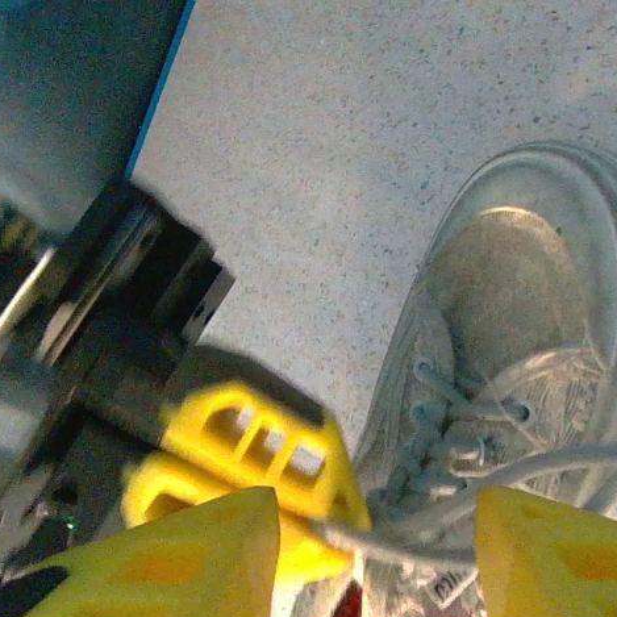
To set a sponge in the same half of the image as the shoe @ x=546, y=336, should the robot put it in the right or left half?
Right
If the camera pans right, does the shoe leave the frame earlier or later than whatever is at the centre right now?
Later
